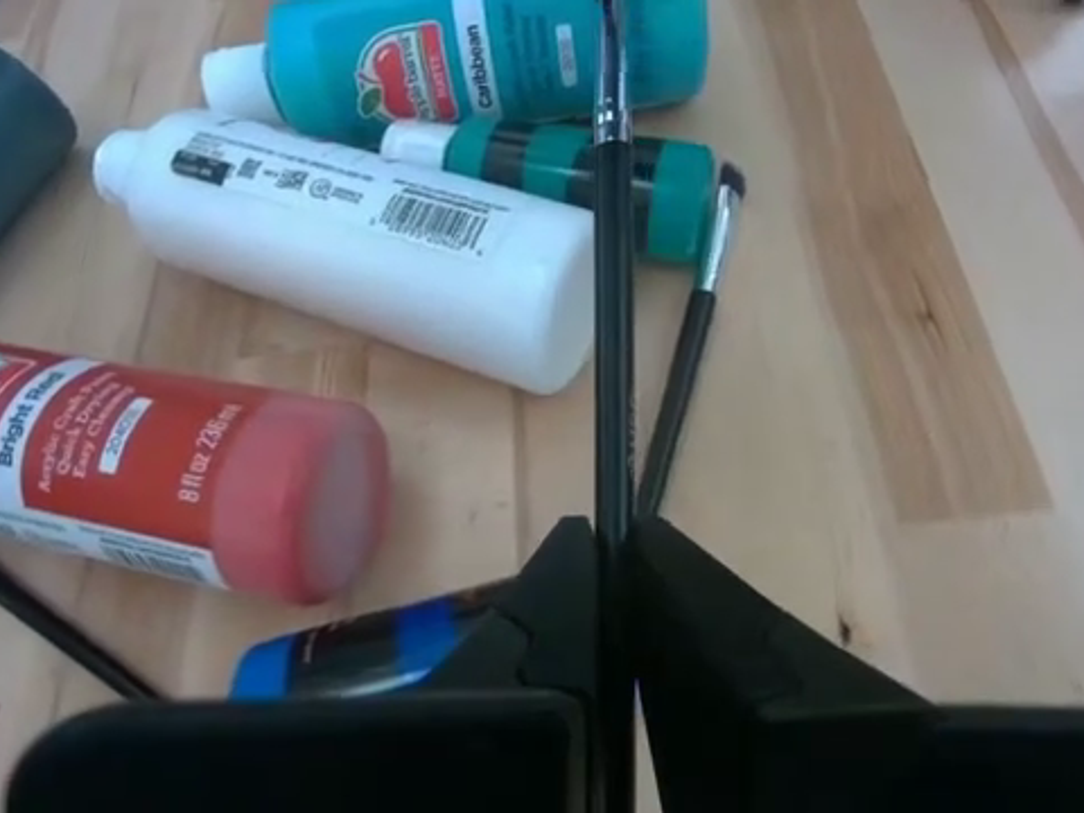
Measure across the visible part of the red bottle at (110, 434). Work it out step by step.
True span ≈ 4.5 cm
Edge pixels: (90, 557), (122, 367)
Span in the image = √((122 − 90)² + (557 − 367)²) = 193 px
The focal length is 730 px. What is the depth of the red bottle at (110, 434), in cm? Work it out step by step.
Distance = focal length × true span / span in the image = 730 × 4.5 / 193 = 17.0 cm
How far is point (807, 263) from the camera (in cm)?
21.9
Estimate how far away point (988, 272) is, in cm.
21.0
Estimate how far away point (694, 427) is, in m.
0.198
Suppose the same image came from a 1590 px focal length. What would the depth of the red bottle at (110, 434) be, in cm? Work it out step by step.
Distance = focal length × true span / span in the image = 1590 × 4.5 / 193 = 37.1 cm
